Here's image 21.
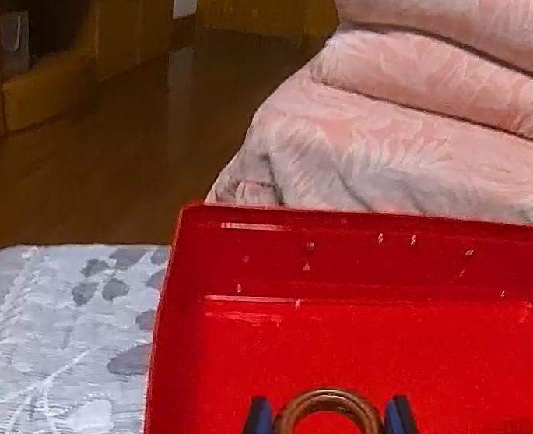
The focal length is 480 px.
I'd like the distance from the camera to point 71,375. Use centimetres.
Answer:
22.8
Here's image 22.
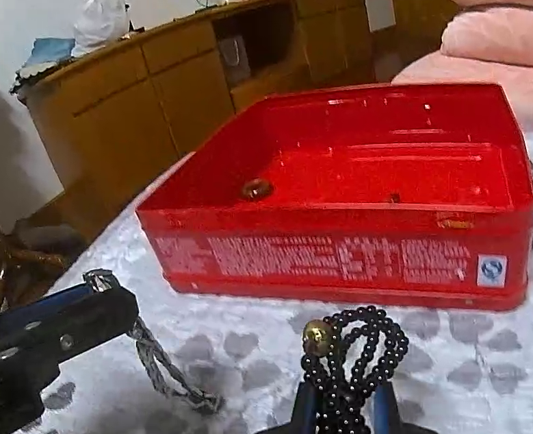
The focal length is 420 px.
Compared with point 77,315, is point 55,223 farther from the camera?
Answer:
yes
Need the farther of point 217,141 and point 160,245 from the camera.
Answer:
point 217,141
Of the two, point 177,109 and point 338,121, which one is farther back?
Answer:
point 177,109
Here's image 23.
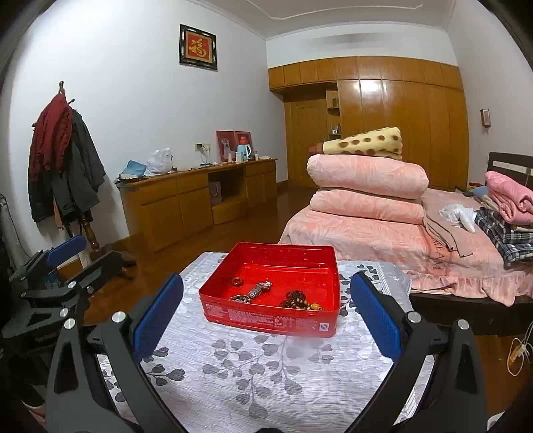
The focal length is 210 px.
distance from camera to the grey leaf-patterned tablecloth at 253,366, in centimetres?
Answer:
25.4
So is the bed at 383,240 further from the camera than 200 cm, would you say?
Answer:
no
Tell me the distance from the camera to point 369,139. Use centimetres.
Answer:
89.9
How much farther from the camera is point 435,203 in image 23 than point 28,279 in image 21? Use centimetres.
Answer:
82.1
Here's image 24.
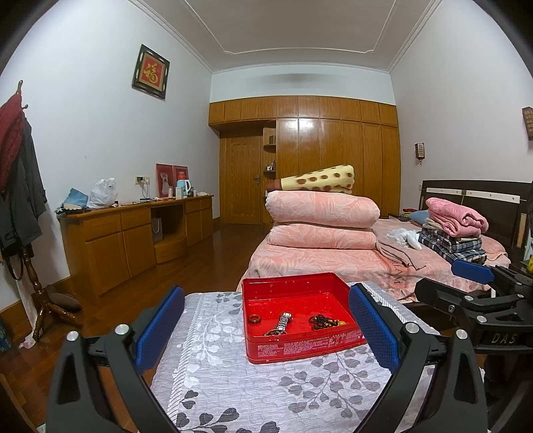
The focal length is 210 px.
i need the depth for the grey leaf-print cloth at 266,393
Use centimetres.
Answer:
23.5
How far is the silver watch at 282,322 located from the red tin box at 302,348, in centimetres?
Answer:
10.4
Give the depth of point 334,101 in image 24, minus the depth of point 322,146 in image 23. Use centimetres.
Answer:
199.3
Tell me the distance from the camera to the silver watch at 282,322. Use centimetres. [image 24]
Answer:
40.4
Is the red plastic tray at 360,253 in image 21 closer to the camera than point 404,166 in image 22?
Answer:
yes
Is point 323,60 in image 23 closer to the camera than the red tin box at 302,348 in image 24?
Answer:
no
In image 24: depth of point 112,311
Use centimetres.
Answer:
103.0
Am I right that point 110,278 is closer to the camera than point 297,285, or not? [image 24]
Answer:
no
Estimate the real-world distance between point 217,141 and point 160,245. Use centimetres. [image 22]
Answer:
12.8
